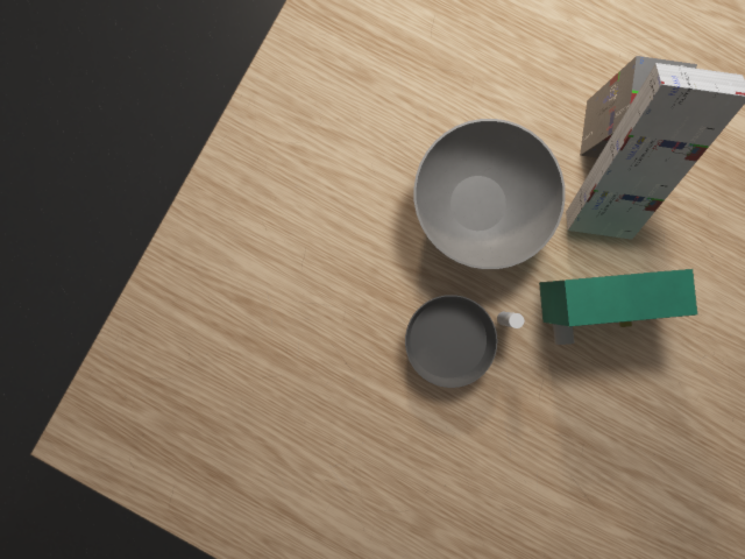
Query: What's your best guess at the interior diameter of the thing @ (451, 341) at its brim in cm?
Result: 12 cm
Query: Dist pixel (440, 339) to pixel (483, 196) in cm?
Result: 20 cm
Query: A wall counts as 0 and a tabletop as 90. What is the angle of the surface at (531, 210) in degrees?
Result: 43 degrees
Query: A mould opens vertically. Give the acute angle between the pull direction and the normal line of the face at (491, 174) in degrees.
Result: 14 degrees
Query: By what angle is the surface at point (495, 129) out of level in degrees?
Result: 73 degrees
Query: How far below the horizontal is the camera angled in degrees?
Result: 88 degrees
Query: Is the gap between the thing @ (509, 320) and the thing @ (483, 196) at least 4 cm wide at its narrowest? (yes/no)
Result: yes
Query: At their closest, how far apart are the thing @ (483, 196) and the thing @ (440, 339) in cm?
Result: 5 cm
